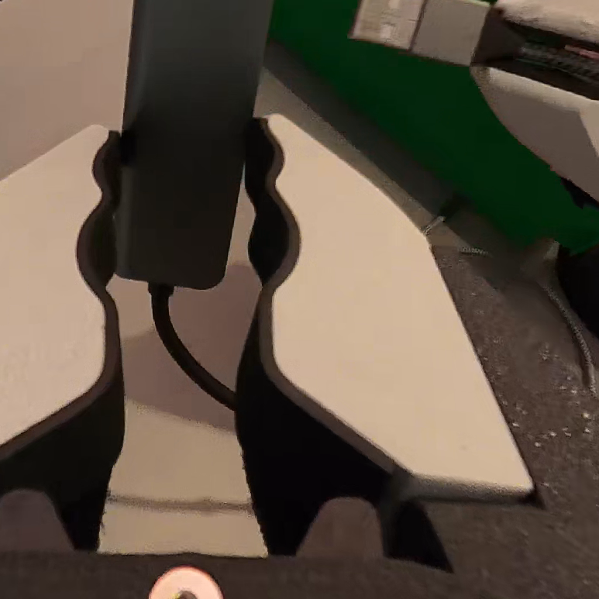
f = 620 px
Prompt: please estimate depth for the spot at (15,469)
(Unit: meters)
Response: The distance from the camera to the spot at (15,469) is 0.065 m.

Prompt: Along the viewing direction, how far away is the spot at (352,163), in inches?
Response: Seen from the camera, the spot at (352,163) lies at a depth of 16.2 in.

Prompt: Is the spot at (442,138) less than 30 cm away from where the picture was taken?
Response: no

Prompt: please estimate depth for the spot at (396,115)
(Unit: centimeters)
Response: Measured from the camera, the spot at (396,115) is 41.0 cm away.

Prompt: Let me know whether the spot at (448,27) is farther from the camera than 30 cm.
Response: no

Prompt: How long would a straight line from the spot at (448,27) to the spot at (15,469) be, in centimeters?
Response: The segment joining the spot at (448,27) and the spot at (15,469) has a length of 11.1 cm.

